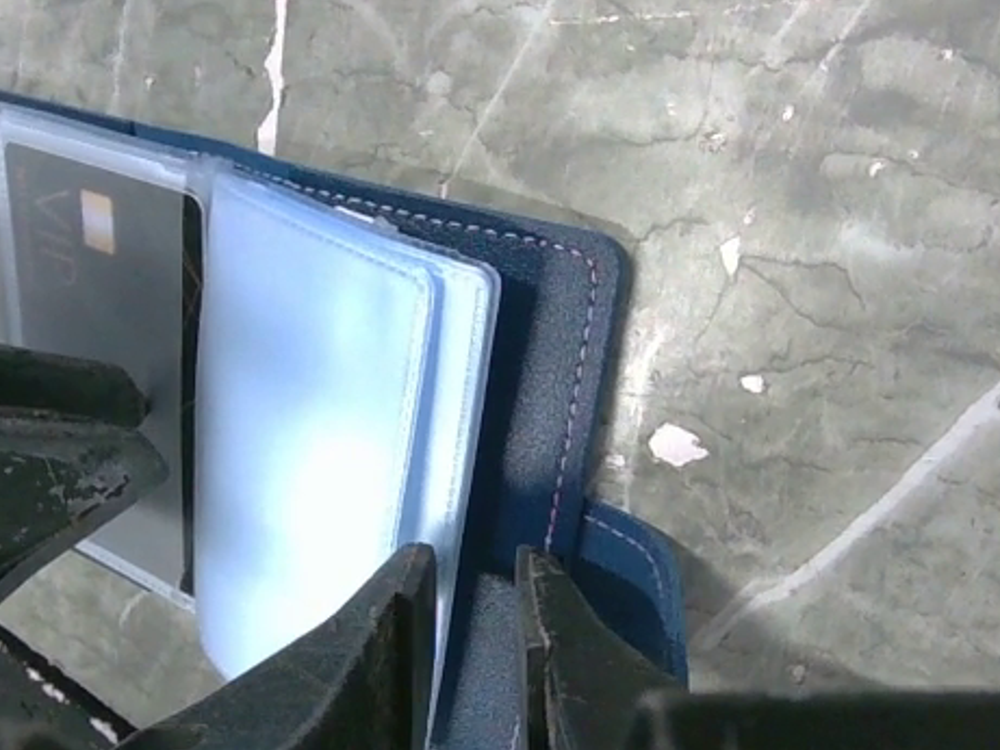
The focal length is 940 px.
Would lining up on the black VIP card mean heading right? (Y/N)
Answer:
N.
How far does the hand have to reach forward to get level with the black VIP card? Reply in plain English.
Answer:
The black VIP card lies ahead of the gripper tips, along the gripper axis, by 7 centimeters.
